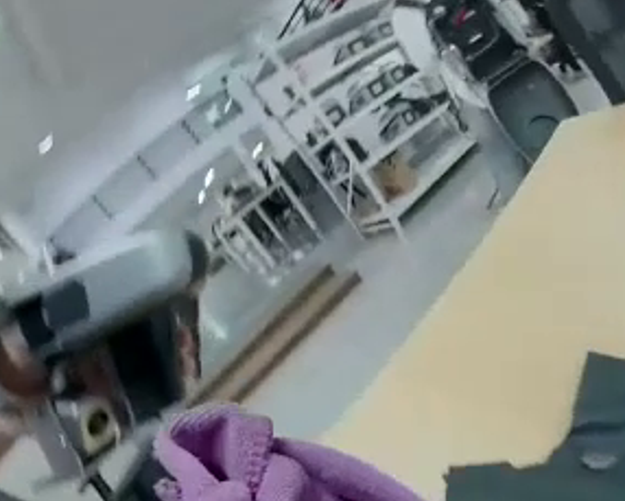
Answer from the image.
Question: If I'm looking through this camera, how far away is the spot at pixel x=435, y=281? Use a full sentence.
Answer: Relative to the camera, the spot at pixel x=435, y=281 sits at a depth of 212.0 cm.

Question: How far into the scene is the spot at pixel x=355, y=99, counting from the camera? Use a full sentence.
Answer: The distance between the lens and the spot at pixel x=355, y=99 is 327.3 cm.

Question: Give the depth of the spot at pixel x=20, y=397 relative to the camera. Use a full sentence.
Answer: In camera coordinates, the spot at pixel x=20, y=397 has a depth of 12.5 cm.

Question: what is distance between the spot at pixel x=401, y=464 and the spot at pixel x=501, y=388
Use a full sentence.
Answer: The direct distance between the spot at pixel x=401, y=464 and the spot at pixel x=501, y=388 works out to 10.9 cm.

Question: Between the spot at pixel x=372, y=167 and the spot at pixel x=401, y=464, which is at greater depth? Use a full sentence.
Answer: As for the spot at pixel x=372, y=167 and the spot at pixel x=401, y=464, the farther away is the spot at pixel x=372, y=167.

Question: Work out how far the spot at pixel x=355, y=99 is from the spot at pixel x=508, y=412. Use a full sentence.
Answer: The distance from the spot at pixel x=355, y=99 to the spot at pixel x=508, y=412 is 344.0 cm.

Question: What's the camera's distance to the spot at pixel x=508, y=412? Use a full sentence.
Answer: Looking through the camera, the spot at pixel x=508, y=412 is about 22.7 cm away.

